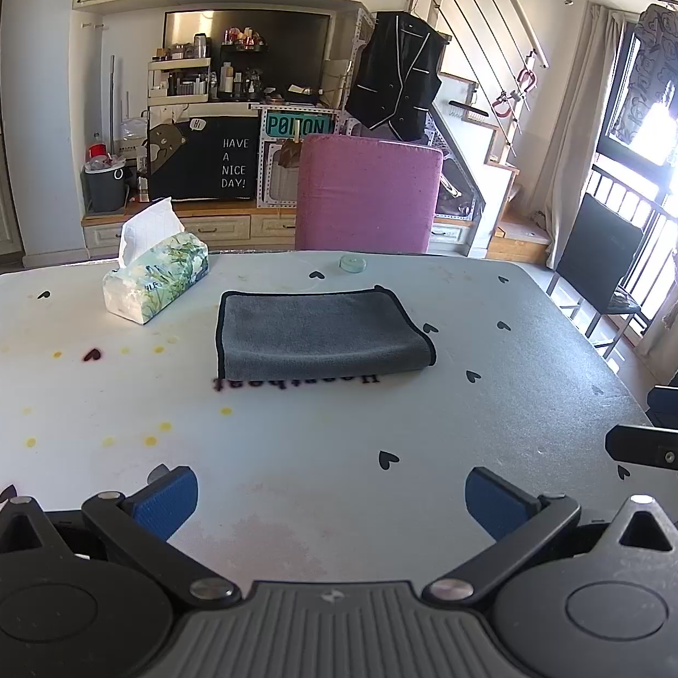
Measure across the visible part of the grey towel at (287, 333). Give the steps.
True size ≈ 28.9 cm
Opposite edges: (216, 336), (418, 330)
Apparent size = sqrt((418 - 216)^2 + (336 - 330)^2) = 202 px
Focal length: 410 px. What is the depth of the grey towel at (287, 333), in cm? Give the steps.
Depth = focal length * true size / apparent size = 410 * 28.9 / 202 = 58.7 cm
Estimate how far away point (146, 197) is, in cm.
194.7
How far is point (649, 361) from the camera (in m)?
2.005
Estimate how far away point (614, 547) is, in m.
0.062
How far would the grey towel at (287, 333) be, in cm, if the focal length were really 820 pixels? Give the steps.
Depth = focal length * true size / apparent size = 820 * 28.9 / 202 = 117.3 cm
